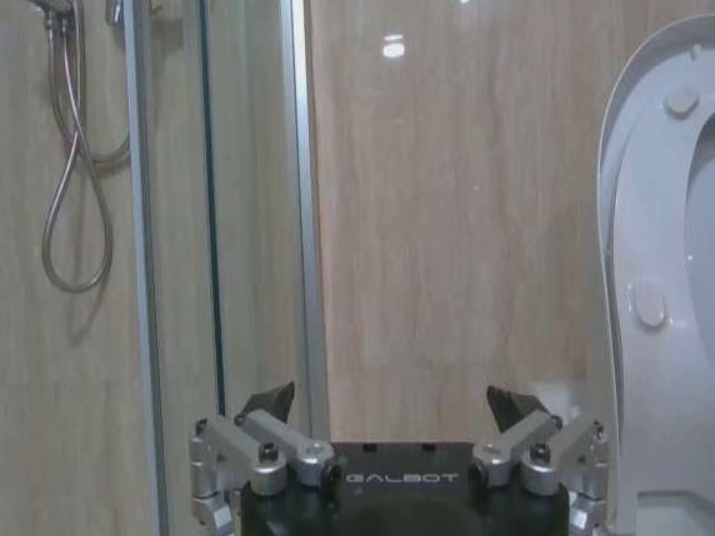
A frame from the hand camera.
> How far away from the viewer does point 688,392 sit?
The camera is 400 millimeters from point 688,392.
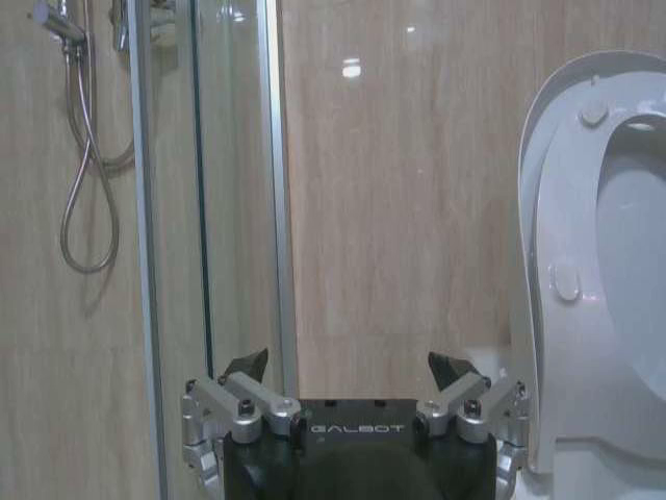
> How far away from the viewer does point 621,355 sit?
The camera is 410 millimeters from point 621,355.
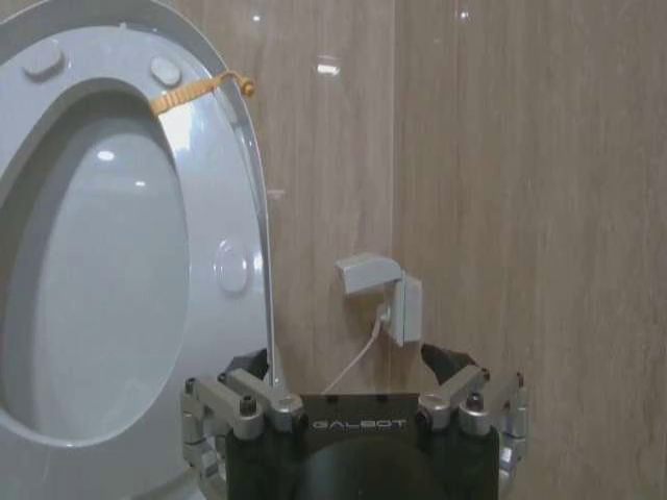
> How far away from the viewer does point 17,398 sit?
The camera is 360 millimeters from point 17,398.
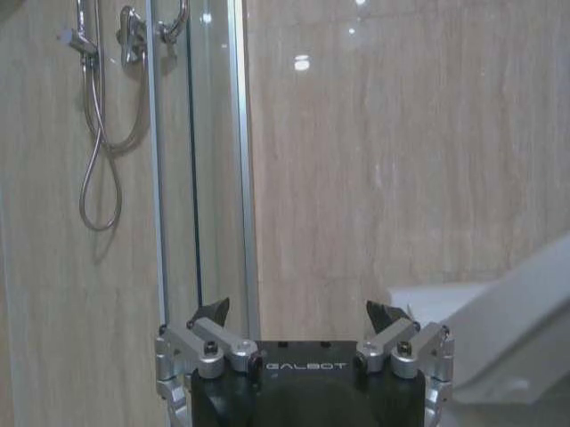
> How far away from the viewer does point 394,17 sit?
The camera is 899 millimeters from point 394,17.
